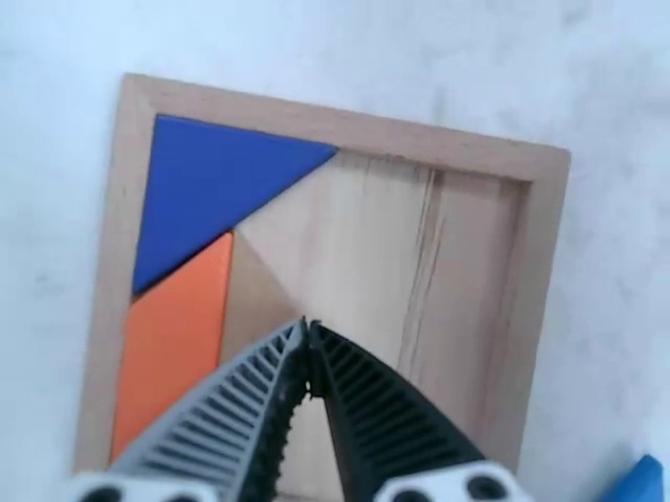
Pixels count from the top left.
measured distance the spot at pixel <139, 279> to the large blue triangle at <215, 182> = 37 mm.
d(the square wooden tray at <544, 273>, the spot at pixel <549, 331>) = 17 mm.
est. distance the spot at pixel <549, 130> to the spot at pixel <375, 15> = 62 mm.
